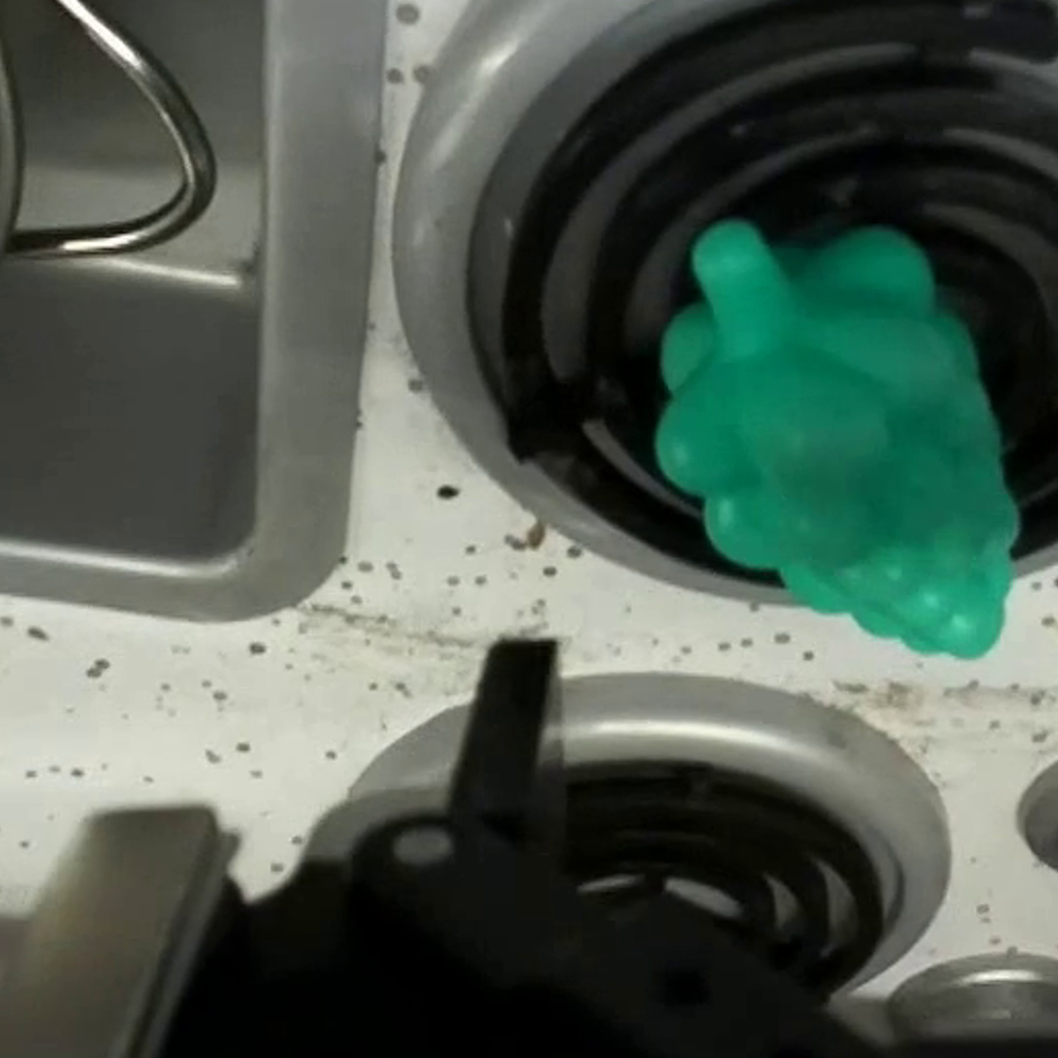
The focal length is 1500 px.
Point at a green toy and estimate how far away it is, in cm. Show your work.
Location: (827, 431)
Edges: (831, 611), (849, 232)
Size in pixels = sqrt((849 - 831)^2 + (611 - 232)^2) = 379 px
Physical size: about 4.7 cm
Depth = focal length * physical size / size in pixels = 1500 * 4.7 / 379 = 18.6 cm
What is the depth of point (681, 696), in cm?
28.7
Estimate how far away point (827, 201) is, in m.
0.19
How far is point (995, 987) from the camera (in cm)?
37.0
